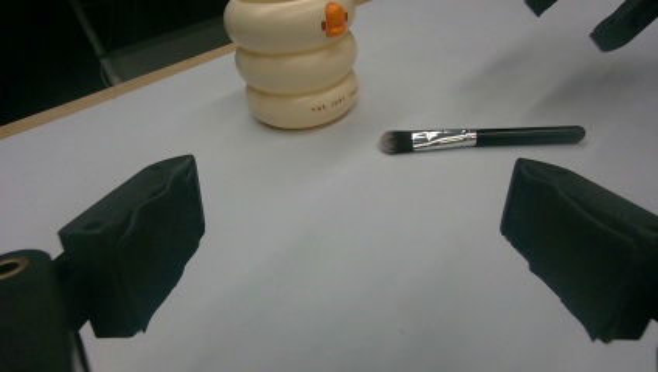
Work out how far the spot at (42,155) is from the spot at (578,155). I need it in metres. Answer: 0.435 m
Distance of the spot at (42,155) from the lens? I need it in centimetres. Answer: 30.0 cm
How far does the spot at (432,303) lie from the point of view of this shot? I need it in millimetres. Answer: 159 mm
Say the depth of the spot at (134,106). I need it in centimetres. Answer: 36.4 cm
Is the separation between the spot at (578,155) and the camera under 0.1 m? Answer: nope
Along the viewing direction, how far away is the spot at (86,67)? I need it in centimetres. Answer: 138.1 cm
